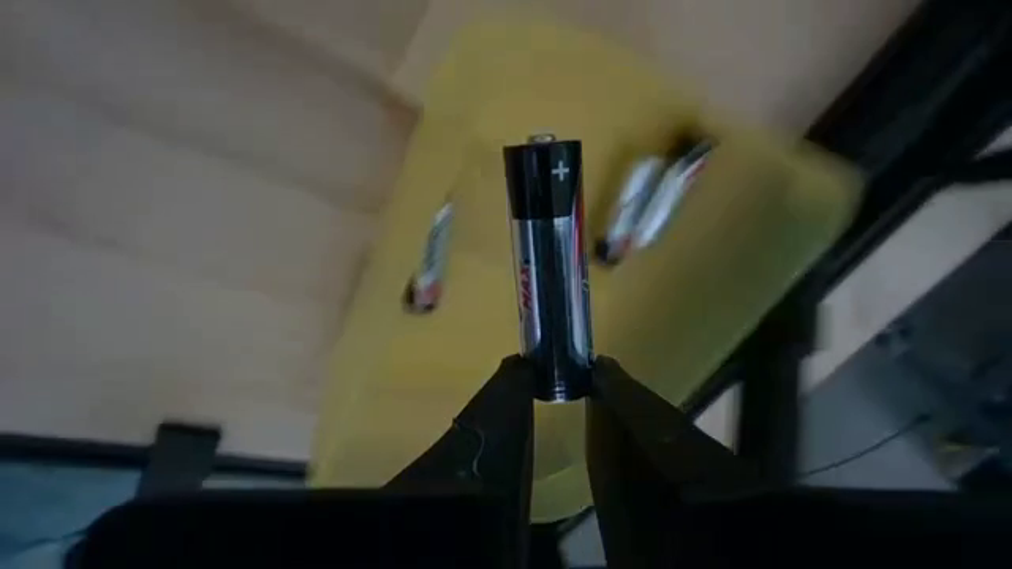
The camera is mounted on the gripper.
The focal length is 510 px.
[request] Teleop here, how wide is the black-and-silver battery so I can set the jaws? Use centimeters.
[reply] 1.3 centimeters.
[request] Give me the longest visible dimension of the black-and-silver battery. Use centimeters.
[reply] 4.8 centimeters.
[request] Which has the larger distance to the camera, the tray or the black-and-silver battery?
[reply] The tray.
